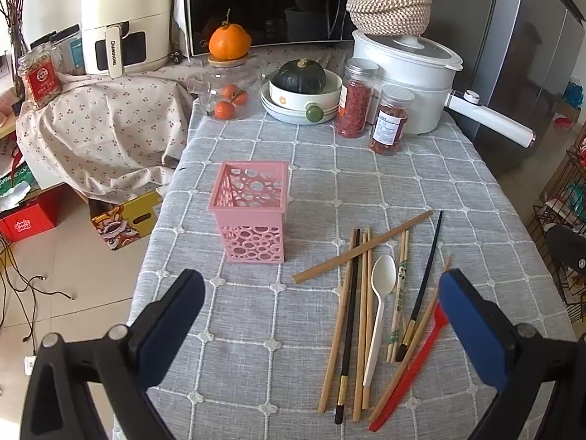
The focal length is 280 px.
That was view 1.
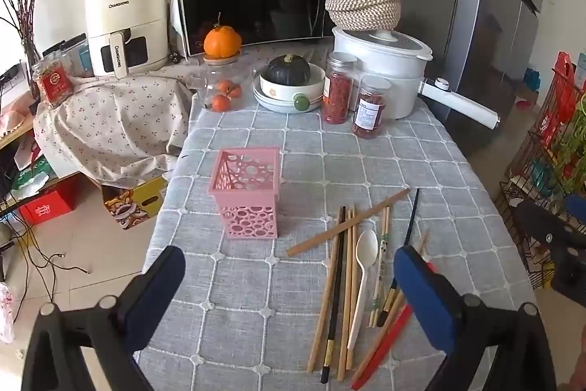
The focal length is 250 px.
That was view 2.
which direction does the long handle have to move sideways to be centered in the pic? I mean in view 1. left
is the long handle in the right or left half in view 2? right
